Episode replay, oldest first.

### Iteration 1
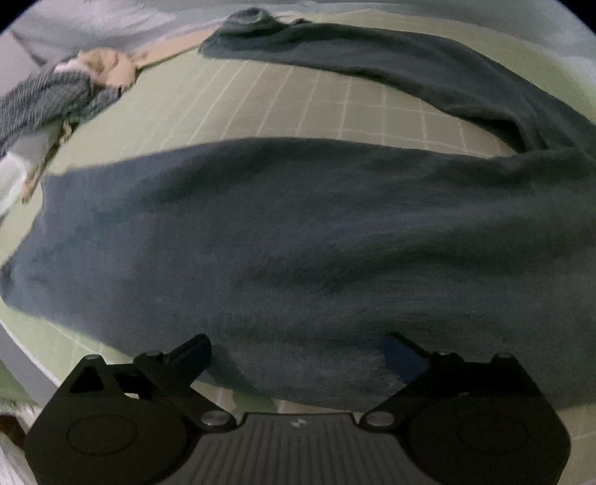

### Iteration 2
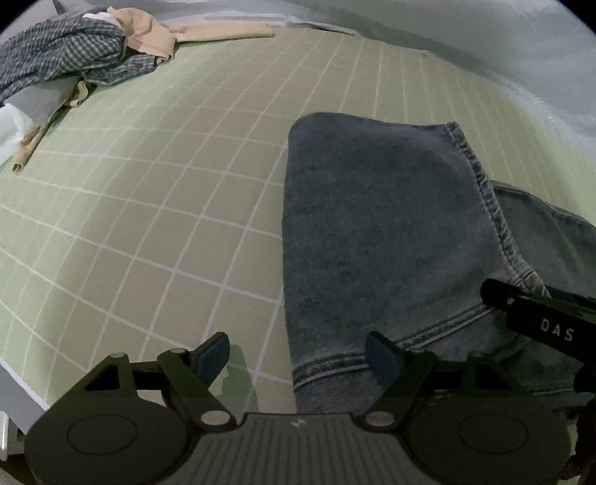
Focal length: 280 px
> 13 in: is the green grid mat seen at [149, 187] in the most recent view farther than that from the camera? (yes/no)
No.
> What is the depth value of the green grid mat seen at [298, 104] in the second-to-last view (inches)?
9.4 in, roughly.
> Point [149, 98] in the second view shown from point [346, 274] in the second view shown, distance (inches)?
They're about 13.0 in apart.
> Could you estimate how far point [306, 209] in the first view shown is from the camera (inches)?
Approximately 7.3 in.
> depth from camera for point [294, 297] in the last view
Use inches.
Its depth is about 6.8 in.
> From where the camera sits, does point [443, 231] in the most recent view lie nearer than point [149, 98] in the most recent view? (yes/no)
Yes.
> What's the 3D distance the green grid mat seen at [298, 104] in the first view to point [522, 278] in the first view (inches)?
About 9.7 in, straight-line.
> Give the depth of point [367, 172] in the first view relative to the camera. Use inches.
Approximately 7.4 in.
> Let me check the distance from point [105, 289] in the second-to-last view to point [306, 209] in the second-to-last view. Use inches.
Roughly 6.8 in in a straight line.
